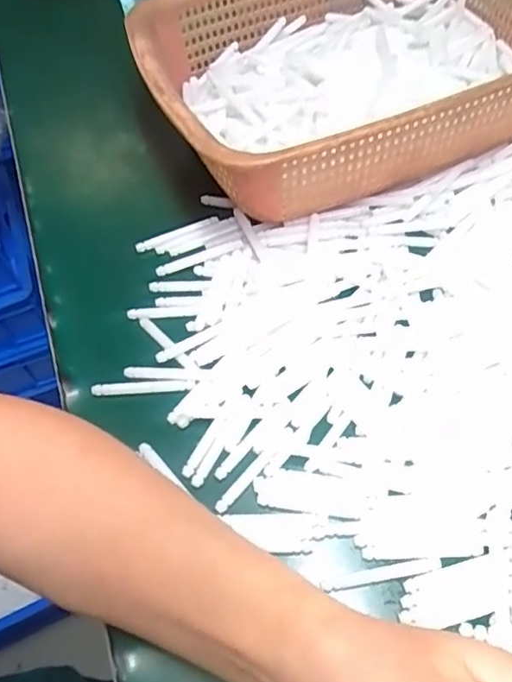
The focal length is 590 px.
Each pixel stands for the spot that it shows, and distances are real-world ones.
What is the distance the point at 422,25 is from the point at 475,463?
342 millimetres

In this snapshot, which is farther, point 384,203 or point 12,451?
point 384,203

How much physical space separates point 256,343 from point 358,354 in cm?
6.0

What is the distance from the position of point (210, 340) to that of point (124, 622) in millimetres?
164

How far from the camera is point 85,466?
26.2 centimetres

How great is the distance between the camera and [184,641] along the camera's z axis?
22.9 cm

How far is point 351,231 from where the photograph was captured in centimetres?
39.4

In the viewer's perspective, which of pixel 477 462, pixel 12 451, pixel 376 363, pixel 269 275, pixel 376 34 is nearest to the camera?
pixel 12 451

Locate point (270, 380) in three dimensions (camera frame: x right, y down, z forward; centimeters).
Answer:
(0.9, 2.3, 33.5)

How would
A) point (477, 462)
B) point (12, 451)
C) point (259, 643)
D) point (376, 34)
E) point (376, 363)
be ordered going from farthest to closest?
point (376, 34) > point (376, 363) > point (477, 462) > point (12, 451) > point (259, 643)

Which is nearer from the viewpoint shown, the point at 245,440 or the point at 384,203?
the point at 245,440

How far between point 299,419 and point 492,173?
22.1cm

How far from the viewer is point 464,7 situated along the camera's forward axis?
465 mm

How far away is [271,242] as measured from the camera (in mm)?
391

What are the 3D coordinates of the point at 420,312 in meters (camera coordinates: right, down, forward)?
(0.100, -0.017, 0.354)

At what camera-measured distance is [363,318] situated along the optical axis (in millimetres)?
355

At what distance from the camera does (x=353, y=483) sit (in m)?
0.301

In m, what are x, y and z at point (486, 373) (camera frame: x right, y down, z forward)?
(0.129, 0.018, 0.320)

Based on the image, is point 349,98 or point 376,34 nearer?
point 349,98

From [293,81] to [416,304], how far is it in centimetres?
18.6

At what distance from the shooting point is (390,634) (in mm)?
189

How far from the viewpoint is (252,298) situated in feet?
1.213

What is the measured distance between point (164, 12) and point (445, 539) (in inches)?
15.88
